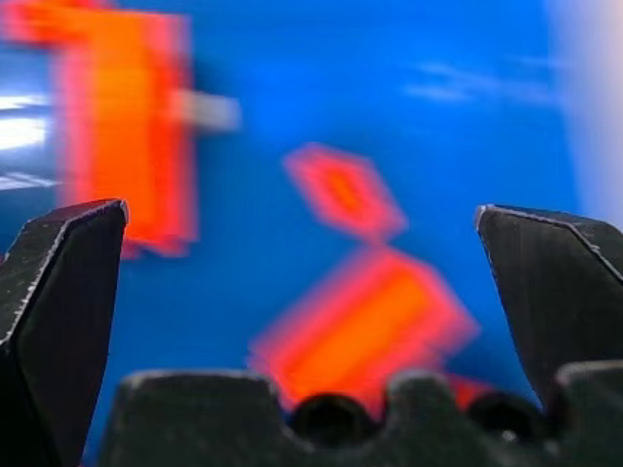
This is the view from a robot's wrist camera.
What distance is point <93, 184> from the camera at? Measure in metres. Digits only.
0.166

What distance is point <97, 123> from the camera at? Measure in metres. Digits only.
0.168

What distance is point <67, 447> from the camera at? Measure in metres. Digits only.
0.067

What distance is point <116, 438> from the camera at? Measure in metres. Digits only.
0.045

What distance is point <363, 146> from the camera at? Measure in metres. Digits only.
0.209

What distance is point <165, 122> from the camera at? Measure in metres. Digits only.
0.172

